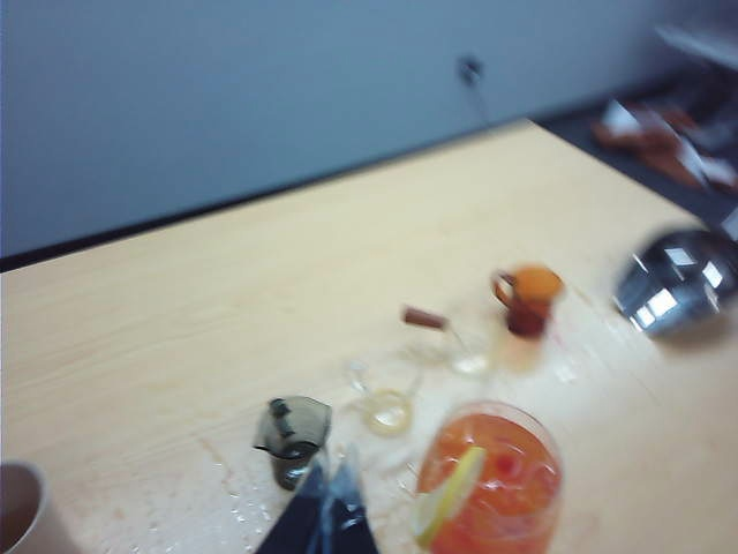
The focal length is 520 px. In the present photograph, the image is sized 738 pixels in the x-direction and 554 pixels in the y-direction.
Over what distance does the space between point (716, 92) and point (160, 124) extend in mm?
2728

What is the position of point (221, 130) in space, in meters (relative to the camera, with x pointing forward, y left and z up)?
(1.677, 0.501, 0.471)

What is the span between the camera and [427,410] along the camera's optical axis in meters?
0.518

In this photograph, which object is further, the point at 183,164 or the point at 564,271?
the point at 183,164

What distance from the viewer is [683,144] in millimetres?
2395

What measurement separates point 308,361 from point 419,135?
1.812 m

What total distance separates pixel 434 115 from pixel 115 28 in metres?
1.249

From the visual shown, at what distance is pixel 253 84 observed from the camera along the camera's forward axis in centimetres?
165.1

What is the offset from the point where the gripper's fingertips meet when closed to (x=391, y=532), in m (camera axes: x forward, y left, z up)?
(0.334, -0.020, -0.169)

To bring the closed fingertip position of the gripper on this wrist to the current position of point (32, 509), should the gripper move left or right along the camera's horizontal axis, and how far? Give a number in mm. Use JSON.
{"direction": "left", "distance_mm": 246}

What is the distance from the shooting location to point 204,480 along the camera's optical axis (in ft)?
1.501

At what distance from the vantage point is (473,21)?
2.000 meters

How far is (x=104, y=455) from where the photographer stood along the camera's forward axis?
0.473 metres

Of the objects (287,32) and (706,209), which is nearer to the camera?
(287,32)

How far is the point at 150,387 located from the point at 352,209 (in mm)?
376

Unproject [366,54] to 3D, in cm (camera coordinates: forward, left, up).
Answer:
(182.3, 4.4, 77.6)

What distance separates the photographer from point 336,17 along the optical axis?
168.2 centimetres

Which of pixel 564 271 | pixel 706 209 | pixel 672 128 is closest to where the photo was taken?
pixel 564 271

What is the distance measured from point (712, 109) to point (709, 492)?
294.0cm

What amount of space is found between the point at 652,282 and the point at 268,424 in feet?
1.580

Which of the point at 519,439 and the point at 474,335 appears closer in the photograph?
the point at 519,439

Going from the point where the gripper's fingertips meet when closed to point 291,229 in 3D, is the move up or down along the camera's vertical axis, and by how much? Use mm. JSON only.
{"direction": "up", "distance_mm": 107}

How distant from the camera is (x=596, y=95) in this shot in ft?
8.641

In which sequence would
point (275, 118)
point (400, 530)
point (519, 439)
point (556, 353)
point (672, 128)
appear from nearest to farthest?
1. point (519, 439)
2. point (400, 530)
3. point (556, 353)
4. point (275, 118)
5. point (672, 128)

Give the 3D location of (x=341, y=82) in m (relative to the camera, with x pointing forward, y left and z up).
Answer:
(1.830, 0.129, 0.683)

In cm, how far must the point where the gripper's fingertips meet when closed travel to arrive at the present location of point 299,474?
37.2

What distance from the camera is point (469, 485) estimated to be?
26.2 cm
